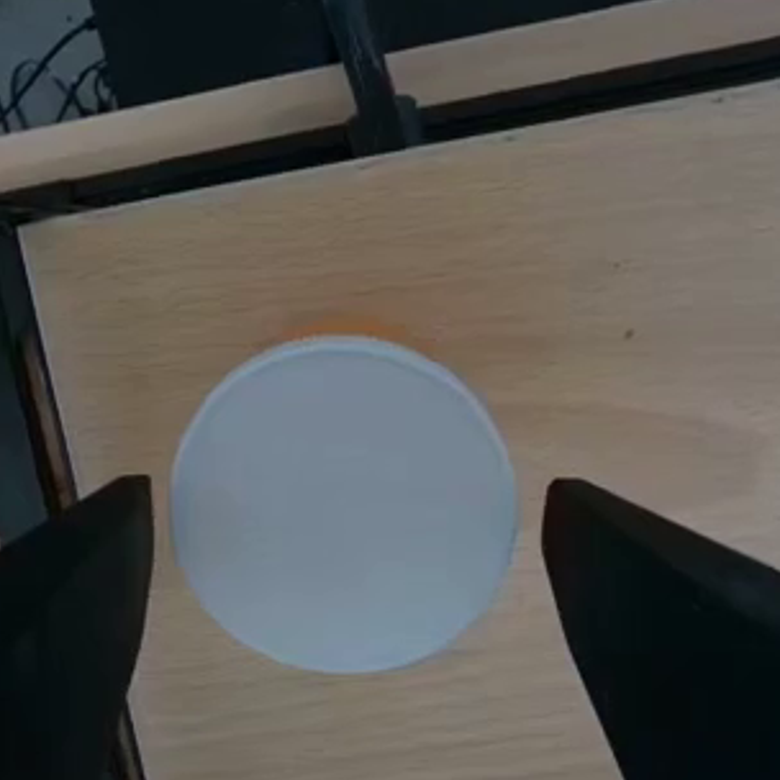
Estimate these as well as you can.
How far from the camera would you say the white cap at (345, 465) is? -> The white cap at (345, 465) sits about 9.7 centimetres away.
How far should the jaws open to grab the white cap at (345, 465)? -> Approximately 4.1 centimetres.
